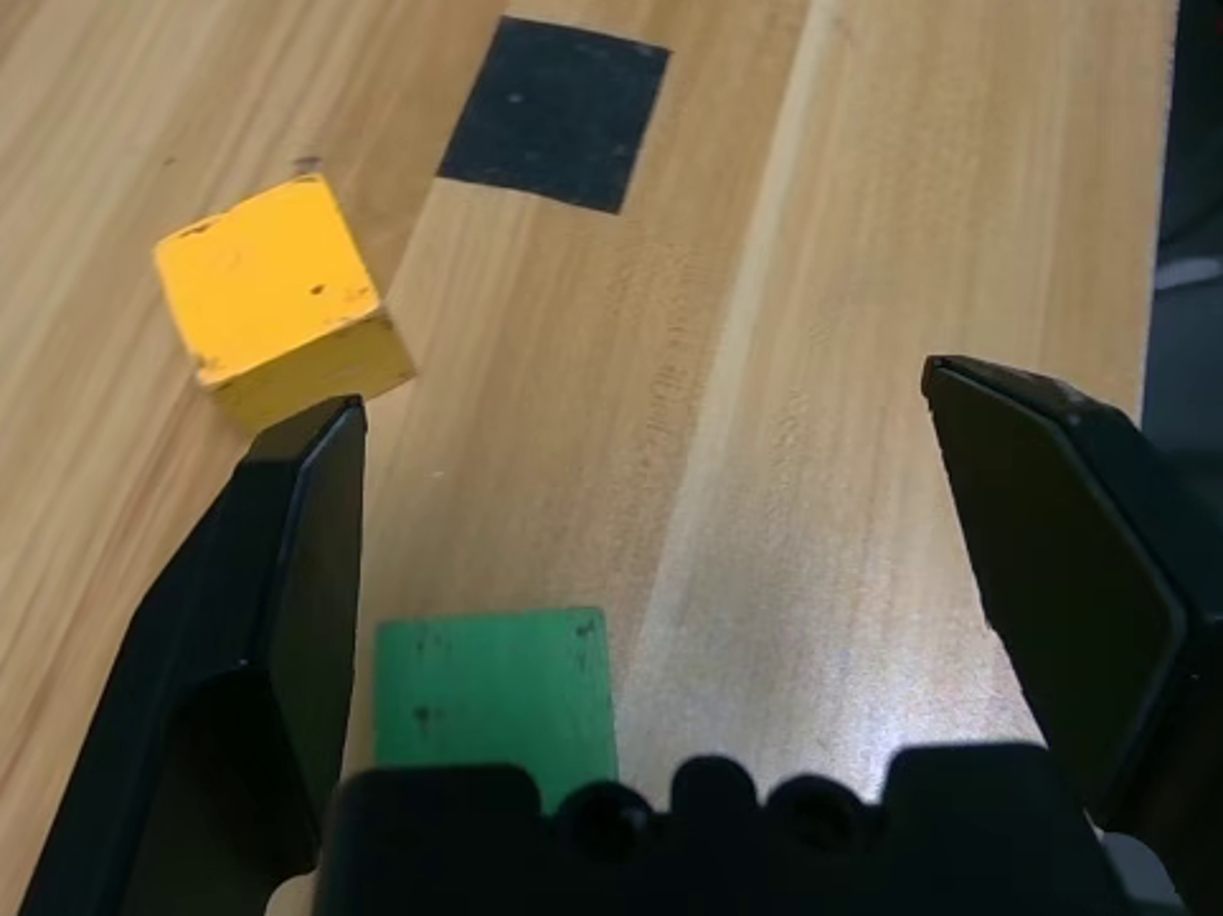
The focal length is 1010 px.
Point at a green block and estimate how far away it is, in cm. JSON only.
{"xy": [470, 688], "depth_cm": 16.8}
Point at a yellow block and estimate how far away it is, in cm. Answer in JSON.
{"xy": [280, 315], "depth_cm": 20.5}
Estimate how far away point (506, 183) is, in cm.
25.6
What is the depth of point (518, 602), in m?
0.213
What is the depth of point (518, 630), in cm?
17.1
